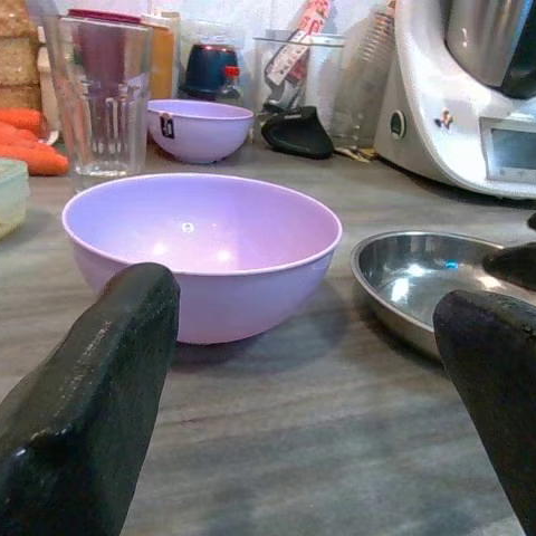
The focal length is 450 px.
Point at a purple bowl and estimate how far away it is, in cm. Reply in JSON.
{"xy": [200, 250], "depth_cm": 28.9}
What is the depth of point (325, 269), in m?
0.223
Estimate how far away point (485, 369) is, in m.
0.084
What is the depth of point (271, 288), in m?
0.193
